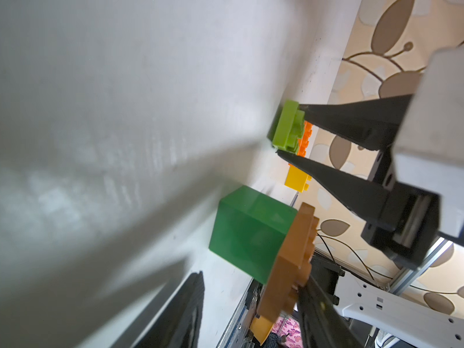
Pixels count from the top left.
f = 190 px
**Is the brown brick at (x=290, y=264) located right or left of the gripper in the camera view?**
Right.

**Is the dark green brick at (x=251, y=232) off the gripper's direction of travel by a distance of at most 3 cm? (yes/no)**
Yes.

